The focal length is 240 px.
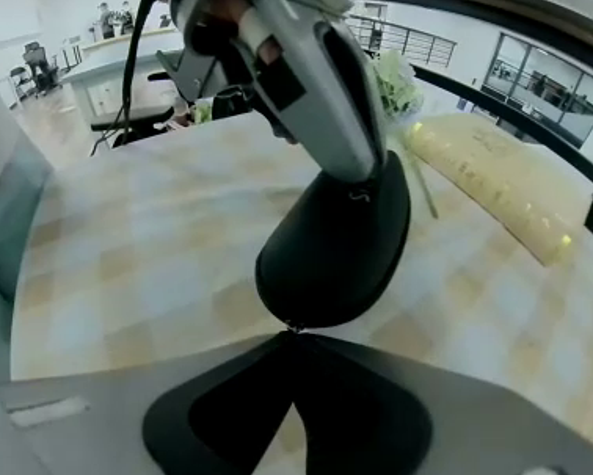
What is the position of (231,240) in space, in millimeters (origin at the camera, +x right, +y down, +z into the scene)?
(-48, 3, 173)

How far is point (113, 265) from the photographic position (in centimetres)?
15.0

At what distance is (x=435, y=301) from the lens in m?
0.148

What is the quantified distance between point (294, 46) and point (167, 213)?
162 mm

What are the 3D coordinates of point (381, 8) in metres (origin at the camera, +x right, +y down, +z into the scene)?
(1.932, -5.136, 3.777)

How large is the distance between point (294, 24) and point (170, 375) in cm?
18.5

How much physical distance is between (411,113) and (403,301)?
323mm

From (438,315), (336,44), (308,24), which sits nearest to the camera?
(308,24)

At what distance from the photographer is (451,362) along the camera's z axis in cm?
12.2

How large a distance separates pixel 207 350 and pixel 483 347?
0.568 feet

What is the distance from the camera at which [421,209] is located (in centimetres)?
20.9

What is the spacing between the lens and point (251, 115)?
12.55 inches

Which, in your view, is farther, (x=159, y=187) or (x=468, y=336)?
(x=159, y=187)

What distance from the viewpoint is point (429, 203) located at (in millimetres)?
214

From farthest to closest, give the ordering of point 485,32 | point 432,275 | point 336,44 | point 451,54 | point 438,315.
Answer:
point 451,54
point 485,32
point 432,275
point 438,315
point 336,44

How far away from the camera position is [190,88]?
0.139 metres

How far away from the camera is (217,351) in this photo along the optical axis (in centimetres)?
12.2

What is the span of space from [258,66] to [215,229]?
0.392ft

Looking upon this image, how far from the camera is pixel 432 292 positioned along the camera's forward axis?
0.502 ft

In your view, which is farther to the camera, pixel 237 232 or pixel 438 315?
pixel 237 232

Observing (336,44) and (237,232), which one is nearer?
(336,44)

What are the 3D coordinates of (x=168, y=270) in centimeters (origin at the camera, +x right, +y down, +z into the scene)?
(-8.8, 2.4, 15.2)

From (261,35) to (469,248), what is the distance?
21.9 cm
